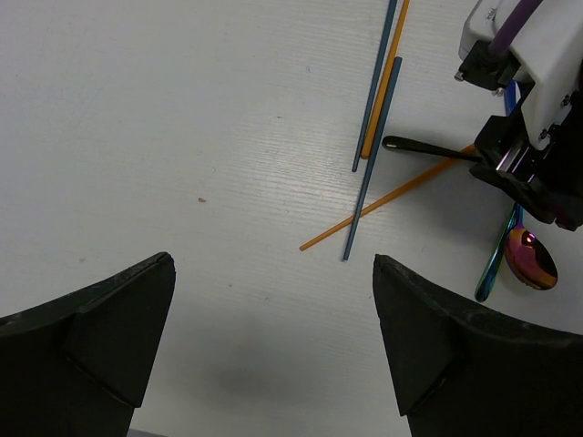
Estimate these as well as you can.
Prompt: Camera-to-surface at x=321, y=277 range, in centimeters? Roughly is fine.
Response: It's 31 centimeters away.

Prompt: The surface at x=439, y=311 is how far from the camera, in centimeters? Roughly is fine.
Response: I'd say 9 centimeters.

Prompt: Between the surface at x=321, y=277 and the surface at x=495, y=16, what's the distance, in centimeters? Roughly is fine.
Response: About 22 centimeters apart.

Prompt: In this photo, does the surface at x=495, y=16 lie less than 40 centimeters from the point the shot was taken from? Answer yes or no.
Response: yes

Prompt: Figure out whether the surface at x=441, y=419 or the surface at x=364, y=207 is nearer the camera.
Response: The surface at x=441, y=419.

